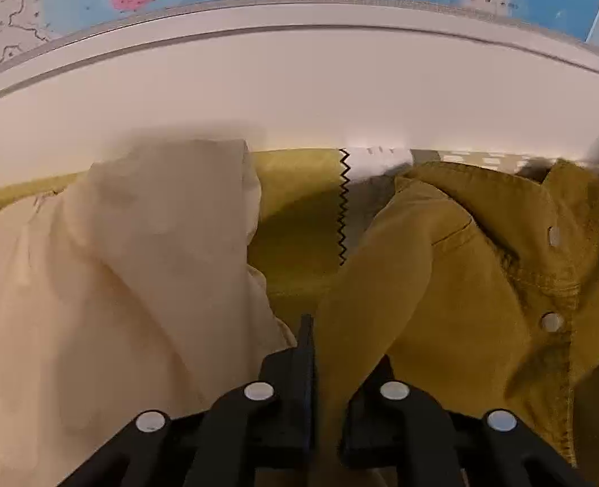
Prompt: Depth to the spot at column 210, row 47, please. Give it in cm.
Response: It's roughly 16.7 cm from the lens.

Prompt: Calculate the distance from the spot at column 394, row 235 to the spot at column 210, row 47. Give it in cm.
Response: Straight line: 14.1 cm.

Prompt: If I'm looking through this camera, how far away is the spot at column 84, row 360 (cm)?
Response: Depth: 11.8 cm.

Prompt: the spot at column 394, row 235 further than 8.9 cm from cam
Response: yep

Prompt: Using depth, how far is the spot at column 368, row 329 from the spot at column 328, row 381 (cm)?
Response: Somewhere around 2.0 cm.

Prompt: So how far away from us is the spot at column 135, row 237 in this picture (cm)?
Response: The spot at column 135, row 237 sits about 14.1 cm away.

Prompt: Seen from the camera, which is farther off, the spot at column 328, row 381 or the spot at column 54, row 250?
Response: The spot at column 54, row 250, by depth.

